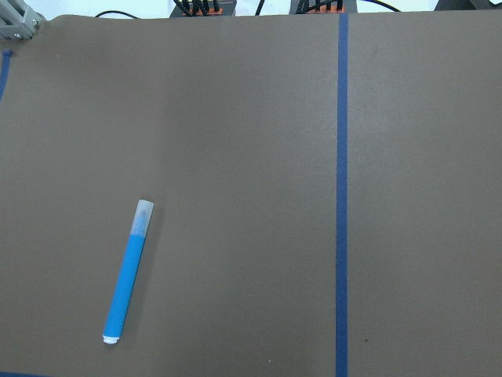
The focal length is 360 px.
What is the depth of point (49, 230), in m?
0.371
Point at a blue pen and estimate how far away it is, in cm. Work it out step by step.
Pixel: (112, 331)
Opposite edges: (109, 343), (147, 201)
Span in pixels = sqrt((147 - 109)^2 + (343 - 201)^2) = 147 px
Physical span: about 13.3 cm
Distance = focal length * physical span / span in pixels = 360 * 13.3 / 147 = 32.6 cm
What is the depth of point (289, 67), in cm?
39.9
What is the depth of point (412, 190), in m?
0.345
